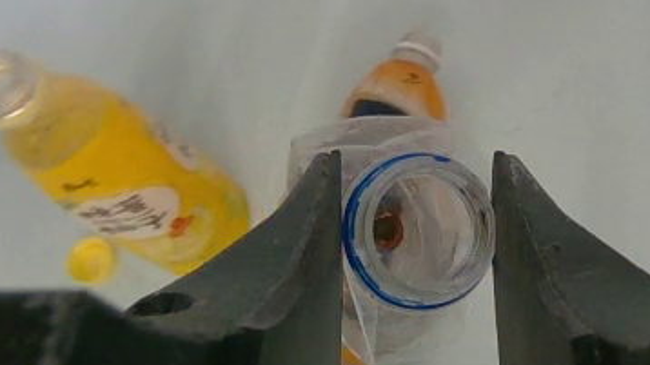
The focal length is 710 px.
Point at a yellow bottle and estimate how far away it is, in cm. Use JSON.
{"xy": [144, 191], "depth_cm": 34.3}
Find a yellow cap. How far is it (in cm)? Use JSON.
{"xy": [91, 258], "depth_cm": 46.1}
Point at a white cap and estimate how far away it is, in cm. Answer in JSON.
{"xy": [418, 46], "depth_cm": 46.0}
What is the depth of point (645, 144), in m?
0.455
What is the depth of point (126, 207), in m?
0.342
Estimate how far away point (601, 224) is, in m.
0.436
